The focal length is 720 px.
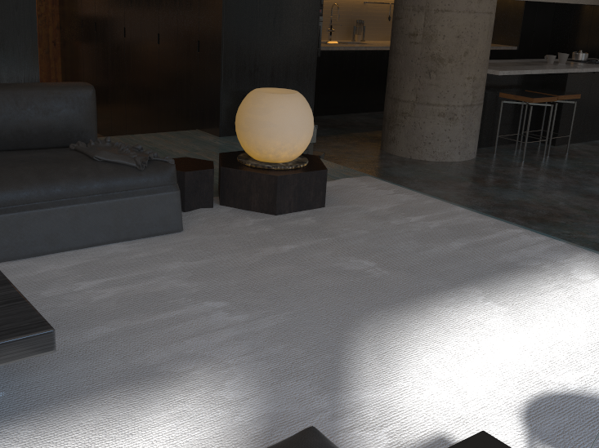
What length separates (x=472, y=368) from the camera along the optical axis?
8.26 ft

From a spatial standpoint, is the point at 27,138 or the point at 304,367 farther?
the point at 27,138

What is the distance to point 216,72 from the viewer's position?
597 cm

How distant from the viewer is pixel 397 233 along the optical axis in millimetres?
3868

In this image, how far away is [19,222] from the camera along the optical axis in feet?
10.4

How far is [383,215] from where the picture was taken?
417cm

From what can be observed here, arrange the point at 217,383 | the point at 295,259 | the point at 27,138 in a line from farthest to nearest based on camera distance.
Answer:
1. the point at 27,138
2. the point at 295,259
3. the point at 217,383

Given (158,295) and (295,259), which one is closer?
(158,295)

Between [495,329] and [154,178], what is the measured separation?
5.75 feet

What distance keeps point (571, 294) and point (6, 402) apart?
2.34 metres

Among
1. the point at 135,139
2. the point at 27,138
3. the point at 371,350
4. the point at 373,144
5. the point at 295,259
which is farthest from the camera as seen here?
the point at 373,144

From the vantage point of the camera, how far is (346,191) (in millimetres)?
4641

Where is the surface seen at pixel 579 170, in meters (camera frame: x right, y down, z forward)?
(3.00, -0.58, 7.76)

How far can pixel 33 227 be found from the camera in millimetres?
3217

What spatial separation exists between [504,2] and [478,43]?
560 cm

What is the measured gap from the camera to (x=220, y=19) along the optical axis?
5809 millimetres

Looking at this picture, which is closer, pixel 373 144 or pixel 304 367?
pixel 304 367

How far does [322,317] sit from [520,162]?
5.71m

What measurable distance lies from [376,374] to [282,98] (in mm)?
2052

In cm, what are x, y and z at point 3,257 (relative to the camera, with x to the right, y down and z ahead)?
(-129, 15, 316)

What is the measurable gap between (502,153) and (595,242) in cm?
314

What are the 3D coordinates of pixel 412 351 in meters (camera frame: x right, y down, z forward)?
(0.41, 0.46, 2.61)

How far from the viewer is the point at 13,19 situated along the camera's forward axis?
4.78m
